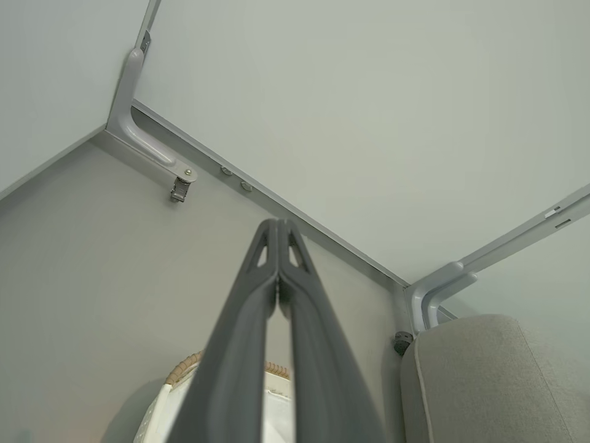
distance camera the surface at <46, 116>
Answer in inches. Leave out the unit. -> 14
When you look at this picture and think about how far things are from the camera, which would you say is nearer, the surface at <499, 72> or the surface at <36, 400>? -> surface at <36, 400>
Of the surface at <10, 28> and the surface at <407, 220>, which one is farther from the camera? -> surface at <407, 220>
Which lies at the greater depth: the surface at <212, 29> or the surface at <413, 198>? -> surface at <413, 198>
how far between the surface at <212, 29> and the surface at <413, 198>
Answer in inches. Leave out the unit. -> 23
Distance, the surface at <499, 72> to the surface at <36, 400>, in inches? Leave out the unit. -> 35
